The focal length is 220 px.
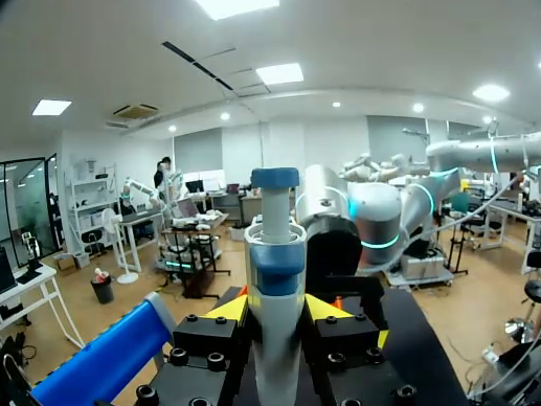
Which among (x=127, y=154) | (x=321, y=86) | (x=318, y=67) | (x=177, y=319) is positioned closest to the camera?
(x=177, y=319)

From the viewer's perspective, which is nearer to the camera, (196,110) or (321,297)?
(321,297)

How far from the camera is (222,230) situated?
15.460 ft

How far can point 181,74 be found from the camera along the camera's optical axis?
2.393 metres

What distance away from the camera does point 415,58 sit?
1.893m

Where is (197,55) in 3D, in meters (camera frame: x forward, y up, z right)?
(2.013, 1.672, -0.829)

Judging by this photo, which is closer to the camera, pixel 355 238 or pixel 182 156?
pixel 355 238

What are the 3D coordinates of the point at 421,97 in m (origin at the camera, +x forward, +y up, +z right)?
(3.034, 1.964, 2.720)

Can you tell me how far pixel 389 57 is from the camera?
2.037 metres

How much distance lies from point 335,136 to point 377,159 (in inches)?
45.39

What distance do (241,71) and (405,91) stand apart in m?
2.787

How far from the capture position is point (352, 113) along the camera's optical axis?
4692 mm

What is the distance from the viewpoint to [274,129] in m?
5.176

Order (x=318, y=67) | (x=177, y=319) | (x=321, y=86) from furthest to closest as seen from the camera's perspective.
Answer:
(x=321, y=86) → (x=318, y=67) → (x=177, y=319)

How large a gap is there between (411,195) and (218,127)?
225.41 inches

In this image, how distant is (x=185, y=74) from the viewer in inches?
95.73

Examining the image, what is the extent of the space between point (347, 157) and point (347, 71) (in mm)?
2556

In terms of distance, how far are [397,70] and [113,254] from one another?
557.1cm

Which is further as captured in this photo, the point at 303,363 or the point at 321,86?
the point at 321,86

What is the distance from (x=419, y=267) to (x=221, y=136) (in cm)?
528.7

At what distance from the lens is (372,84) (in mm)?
3031

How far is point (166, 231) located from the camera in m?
1.898

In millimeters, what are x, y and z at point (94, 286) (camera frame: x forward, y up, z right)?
(1703, -860, -1898)
